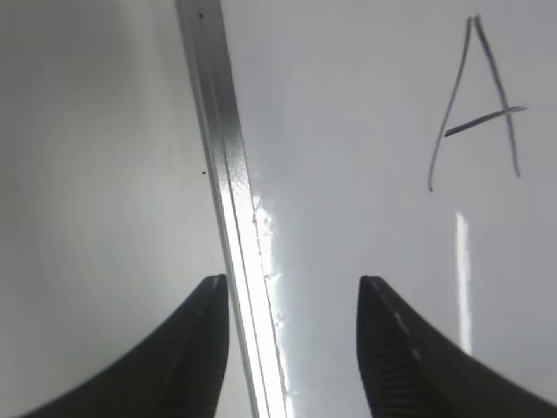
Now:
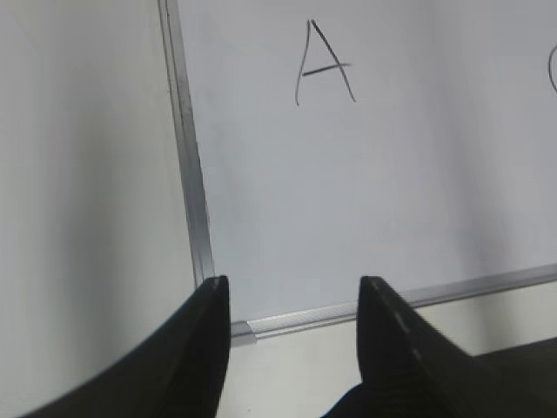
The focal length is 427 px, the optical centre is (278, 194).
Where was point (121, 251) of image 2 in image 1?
out of view
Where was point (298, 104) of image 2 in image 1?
[431, 189]
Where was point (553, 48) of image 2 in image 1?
out of view
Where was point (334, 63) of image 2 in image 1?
[499, 106]
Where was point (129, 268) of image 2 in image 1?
out of view
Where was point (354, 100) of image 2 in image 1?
[518, 173]
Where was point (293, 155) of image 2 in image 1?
[415, 274]
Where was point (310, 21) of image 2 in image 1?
[472, 20]
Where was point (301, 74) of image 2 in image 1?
[443, 133]
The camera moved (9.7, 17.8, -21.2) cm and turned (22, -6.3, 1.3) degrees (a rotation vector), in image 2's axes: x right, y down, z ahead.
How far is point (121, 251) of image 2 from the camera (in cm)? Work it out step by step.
In image 1: out of view, so can't triangulate
Estimated depth ≈ 38.9 cm
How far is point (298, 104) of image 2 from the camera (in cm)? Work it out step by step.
In image 1: (431, 189)
Lens distortion: small
With the camera's turn undone = (431, 189) rotated by (-22, 6.3, -1.3) degrees = (503, 360)
Disparity in y = 360 − 104 = 256 px
Pixels from centre = 360 − 194 = 166 px
Depth = (focal length × move down − pixels from centre × move ahead) ÷ disparity = (427 × 17.8 − 166 × (-21.2)) ÷ 256 = (7600.6 − (-3519.2)) ÷ 256 = 11119.8 ÷ 256 = 43.4 cm
